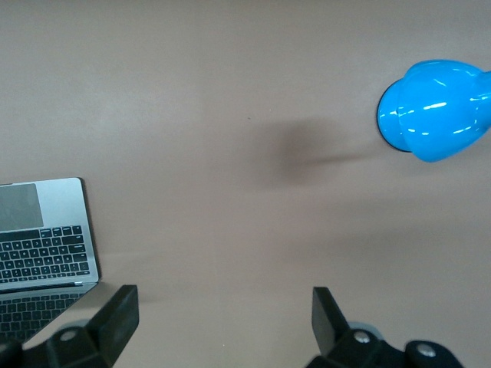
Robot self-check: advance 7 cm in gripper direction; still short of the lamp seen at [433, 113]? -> yep
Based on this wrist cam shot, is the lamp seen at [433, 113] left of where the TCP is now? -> nope
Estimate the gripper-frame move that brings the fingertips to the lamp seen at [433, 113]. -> 21.4 cm right; 11.9 cm up; 16.7 cm forward
